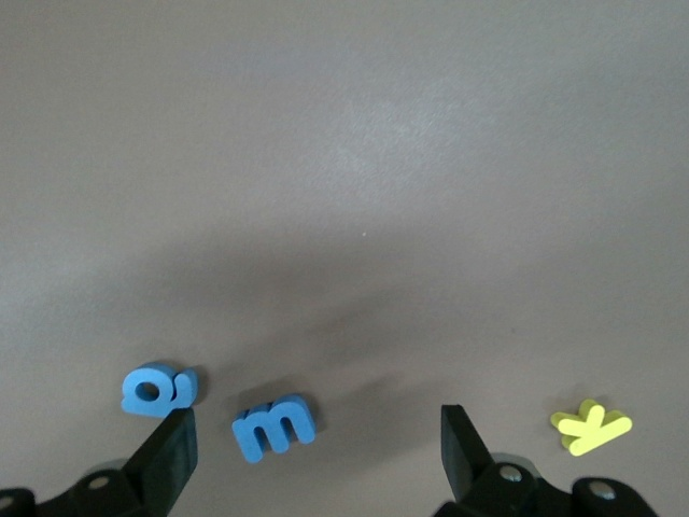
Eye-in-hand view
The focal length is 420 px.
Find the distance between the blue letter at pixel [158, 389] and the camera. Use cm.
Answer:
20.1 centimetres.
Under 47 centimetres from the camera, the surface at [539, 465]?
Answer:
Yes.
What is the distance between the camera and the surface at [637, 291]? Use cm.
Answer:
20.0 centimetres.
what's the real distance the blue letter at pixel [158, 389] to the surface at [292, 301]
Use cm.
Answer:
7.9 centimetres.
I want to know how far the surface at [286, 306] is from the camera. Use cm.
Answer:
19.8 centimetres.
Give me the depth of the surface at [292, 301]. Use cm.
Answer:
19.7 centimetres.
